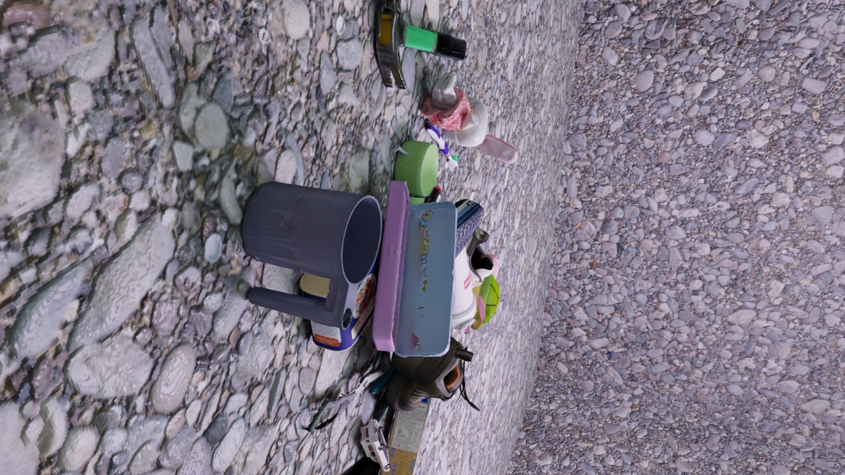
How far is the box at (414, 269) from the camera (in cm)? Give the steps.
Edge pixels: (406, 184), (396, 355)
Actual size ≈ 21.4 cm
Size in pixels = √((406 - 396)² + (355 - 184)²) = 171 px
Focal length ≈ 610 px
Distance = focal length × actual size / size in pixels = 610 × 21.4 / 171 = 76.3 cm
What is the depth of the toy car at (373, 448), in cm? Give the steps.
Edge pixels: (372, 419), (384, 471)
Actual size ≈ 8.5 cm
Size in pixels = √((384 - 372)² + (471 - 419)²) = 53 px
Distance = focal length × actual size / size in pixels = 610 × 8.5 / 53 = 97.8 cm
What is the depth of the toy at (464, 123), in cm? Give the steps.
Edge pixels: (436, 82), (513, 162)
Actual size ≈ 18.0 cm
Size in pixels = √((513 - 436)² + (162 - 82)²) = 111 px
Distance = focal length × actual size / size in pixels = 610 × 18.0 / 111 = 98.9 cm
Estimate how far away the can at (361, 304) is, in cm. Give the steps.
Edge pixels: (376, 266), (316, 344)
Actual size ≈ 11.6 cm
Size in pixels = √((376 - 316)² + (344 - 266)²) = 98 px
Distance = focal length × actual size / size in pixels = 610 × 11.6 / 98 = 72.2 cm
